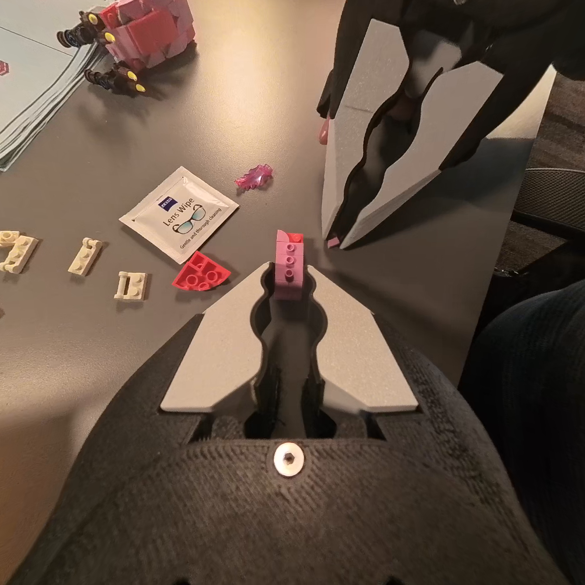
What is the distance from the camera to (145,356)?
134 millimetres

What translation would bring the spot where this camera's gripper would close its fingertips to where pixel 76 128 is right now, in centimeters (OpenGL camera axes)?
(-15.1, 9.9, -1.9)

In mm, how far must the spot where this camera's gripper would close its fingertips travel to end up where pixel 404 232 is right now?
83

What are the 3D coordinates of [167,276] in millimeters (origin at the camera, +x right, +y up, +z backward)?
(-75, 10, -147)

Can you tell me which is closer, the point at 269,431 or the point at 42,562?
the point at 42,562

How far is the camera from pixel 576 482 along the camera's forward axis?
127 mm

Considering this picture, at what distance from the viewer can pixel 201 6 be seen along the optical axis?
0.218m

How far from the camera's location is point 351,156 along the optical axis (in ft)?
0.431

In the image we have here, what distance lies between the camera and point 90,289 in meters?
0.141

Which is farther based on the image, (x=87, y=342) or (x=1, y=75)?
(x=1, y=75)

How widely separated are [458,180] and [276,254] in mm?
155

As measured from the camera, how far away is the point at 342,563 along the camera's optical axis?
0.038 m

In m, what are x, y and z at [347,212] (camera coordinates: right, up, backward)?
(0.038, 0.055, -0.170)

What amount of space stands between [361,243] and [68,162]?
7.98 inches

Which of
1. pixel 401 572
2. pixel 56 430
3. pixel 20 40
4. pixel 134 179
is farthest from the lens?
pixel 20 40

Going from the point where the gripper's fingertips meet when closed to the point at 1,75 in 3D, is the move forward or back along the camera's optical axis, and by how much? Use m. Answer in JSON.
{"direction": "forward", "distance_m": 0.025}

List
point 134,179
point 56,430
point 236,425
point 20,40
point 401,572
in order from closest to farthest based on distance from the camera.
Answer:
1. point 401,572
2. point 236,425
3. point 56,430
4. point 134,179
5. point 20,40

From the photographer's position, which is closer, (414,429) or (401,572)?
(401,572)

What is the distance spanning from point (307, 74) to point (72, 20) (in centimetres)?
18.2

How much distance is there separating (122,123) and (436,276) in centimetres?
24.4

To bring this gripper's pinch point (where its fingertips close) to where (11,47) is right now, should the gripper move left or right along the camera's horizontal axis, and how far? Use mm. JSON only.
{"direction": "left", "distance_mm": 210}

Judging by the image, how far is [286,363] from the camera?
0.457 ft

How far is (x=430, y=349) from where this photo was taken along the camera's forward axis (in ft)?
0.484

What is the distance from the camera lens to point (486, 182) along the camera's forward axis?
18.7 cm

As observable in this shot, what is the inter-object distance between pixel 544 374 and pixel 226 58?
0.336 m

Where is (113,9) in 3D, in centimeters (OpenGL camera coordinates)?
(-11.6, 18.3, -15.9)

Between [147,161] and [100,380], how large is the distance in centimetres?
14.2
